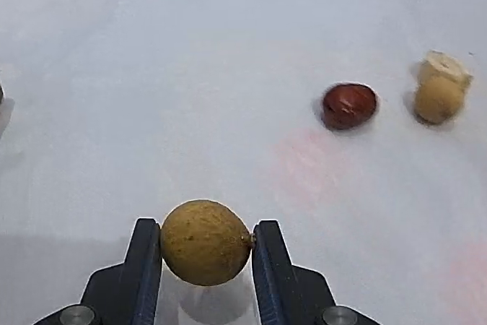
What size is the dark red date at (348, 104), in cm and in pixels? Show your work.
Physical size ≈ 2.1 cm
Edge pixels: (348, 83), (348, 130)
Apparent size = 130 - 83 = 47 px
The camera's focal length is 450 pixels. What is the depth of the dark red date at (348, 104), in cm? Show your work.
Depth = focal length · physical size / apparent size = 450 · 2.1 / 47 = 20.1 cm
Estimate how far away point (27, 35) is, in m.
0.222
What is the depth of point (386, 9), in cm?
28.1
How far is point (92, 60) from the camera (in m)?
0.213
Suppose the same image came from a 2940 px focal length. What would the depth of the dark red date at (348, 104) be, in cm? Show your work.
Depth = focal length · physical size / apparent size = 2940 · 2.1 / 47 = 131.4 cm
